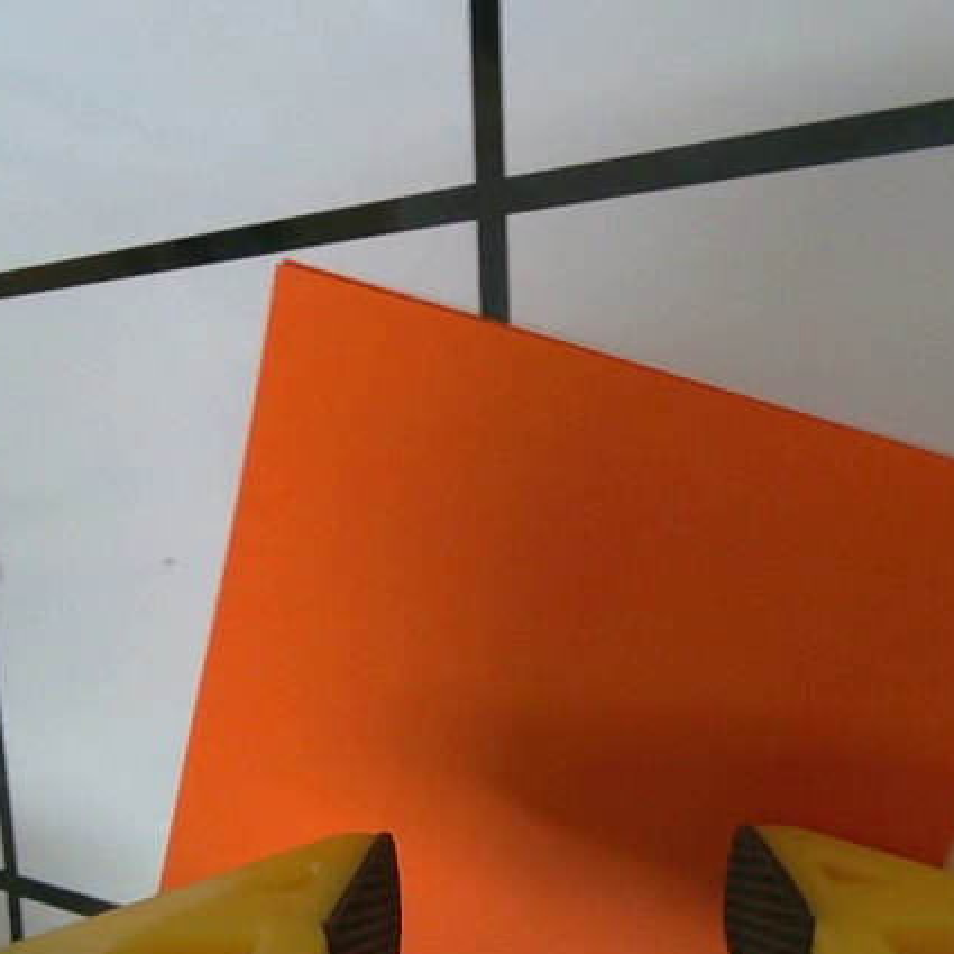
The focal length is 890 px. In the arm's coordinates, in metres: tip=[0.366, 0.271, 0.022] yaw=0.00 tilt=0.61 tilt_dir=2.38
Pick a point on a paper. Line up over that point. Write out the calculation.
Paper: pixel (616, 631)
Spot straight below the gripper: (601, 845)
Offset right in the image ≈ 0.003 m
Offset up in the image ≈ 0.024 m
Image right, in the arm's axes = (cos(yaw), sin(yaw)) = (cos(0.00), sin(0.00)) = (1.000, 0.000)
Image up, in the arm's axes = (-sin(yaw), cos(yaw)) = (0.000, 1.000)
Move = offset right · image right + offset up · image up = 0.003 · (1.000, 0.000) + 0.024 · (0.000, 1.000) = (0.003, 0.024) m
Goal = tip + move = (0.366, 0.271) + (0.003, 0.024) = (0.369, 0.295) m
Distance to move = √(0.003² + 0.024²) = 0.024 m
Lined up to begin with (within 0.02 m)? 0.024 ≥ 0.02, so no
